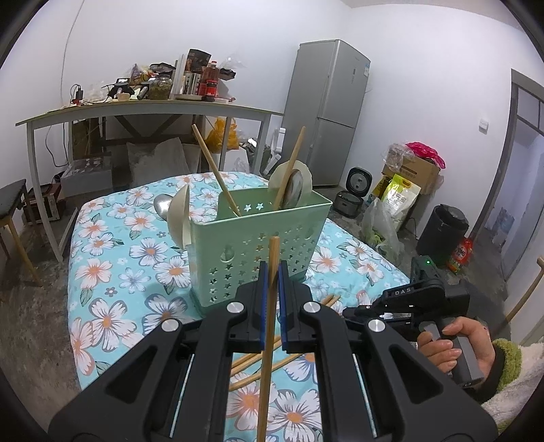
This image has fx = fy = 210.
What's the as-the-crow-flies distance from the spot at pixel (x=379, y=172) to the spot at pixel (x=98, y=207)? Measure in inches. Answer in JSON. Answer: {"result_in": 92.7}
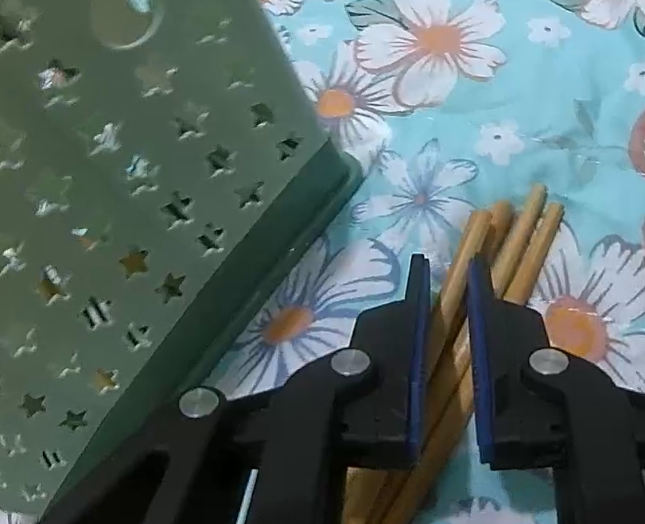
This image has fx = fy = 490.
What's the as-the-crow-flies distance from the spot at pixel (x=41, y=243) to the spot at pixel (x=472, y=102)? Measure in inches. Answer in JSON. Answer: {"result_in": 5.7}
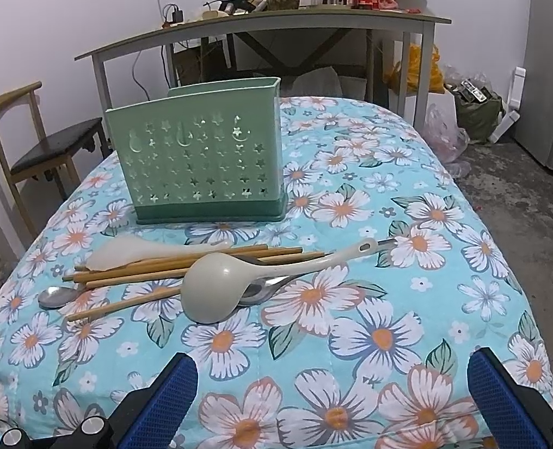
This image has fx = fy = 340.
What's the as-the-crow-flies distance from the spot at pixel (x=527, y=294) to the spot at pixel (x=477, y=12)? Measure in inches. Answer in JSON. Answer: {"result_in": 72.2}
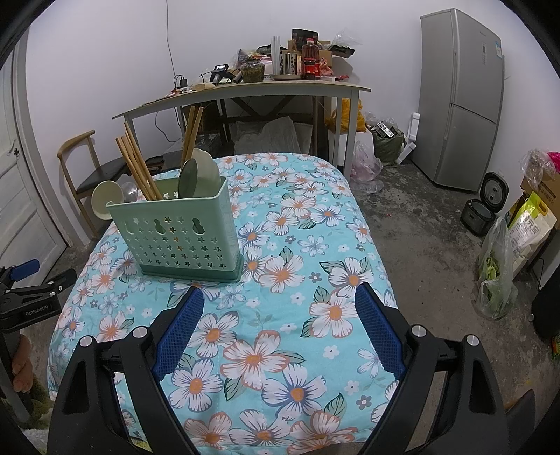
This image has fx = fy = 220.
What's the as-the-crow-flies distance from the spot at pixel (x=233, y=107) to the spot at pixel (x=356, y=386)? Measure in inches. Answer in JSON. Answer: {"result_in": 83.9}
